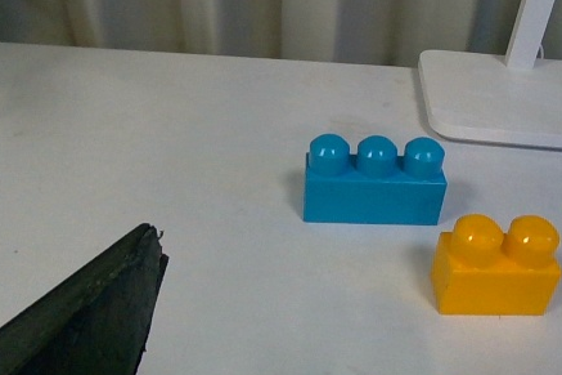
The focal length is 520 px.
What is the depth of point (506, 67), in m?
0.56
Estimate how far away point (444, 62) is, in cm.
55.4
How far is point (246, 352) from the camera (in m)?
0.28
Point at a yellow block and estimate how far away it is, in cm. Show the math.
Location: (490, 271)
Opposite edges: (432, 265), (558, 265)
Size in the image = 558 - 432 = 126 px
True size: about 7.0 cm
Depth = focal length * true size / size in the image = 520 * 7.0 / 126 = 28.9 cm
